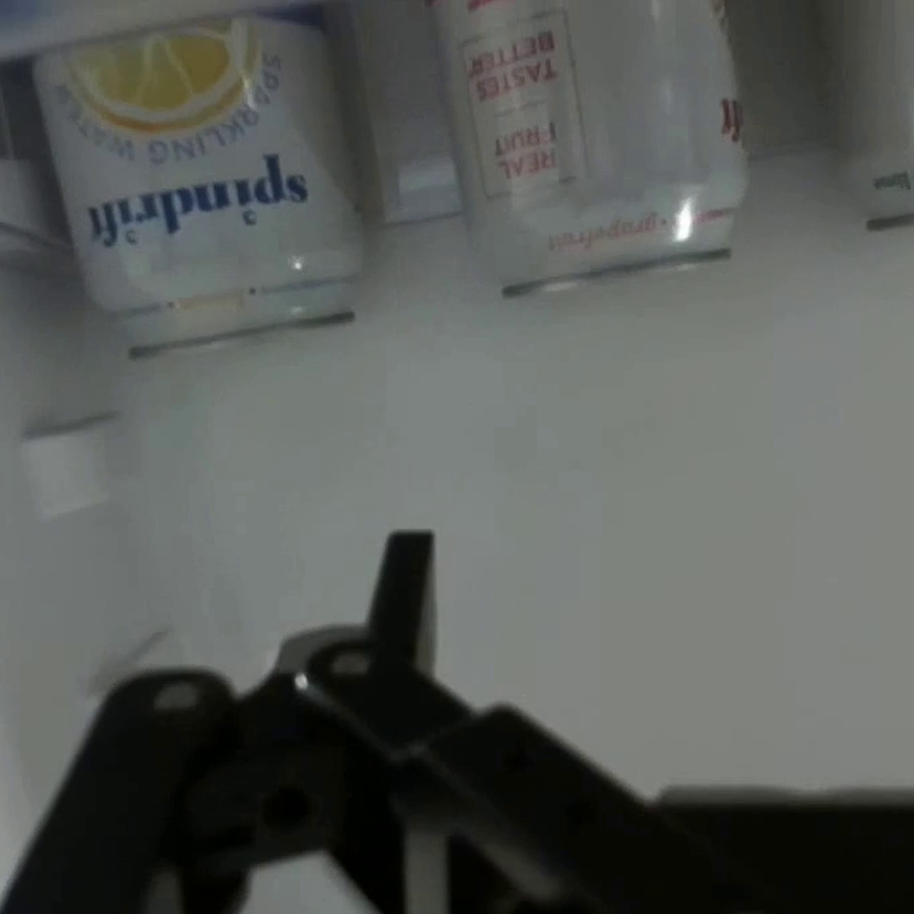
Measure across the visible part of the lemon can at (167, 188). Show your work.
Actual size ≈ 6.1 cm
Endpoints: (65, 207), (348, 155)
Size in the image = √((348 − 65)² + (207 − 155)²) = 288 px
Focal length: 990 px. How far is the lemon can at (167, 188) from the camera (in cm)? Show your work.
Depth = focal length × actual size / size in the image = 990 × 6.1 / 288 = 21.0 cm
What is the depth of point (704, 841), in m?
0.084
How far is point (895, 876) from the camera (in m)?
0.086
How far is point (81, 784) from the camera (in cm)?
9.5
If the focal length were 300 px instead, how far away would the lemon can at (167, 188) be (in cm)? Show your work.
Depth = focal length × actual size / size in the image = 300 × 6.1 / 288 = 6.4 cm
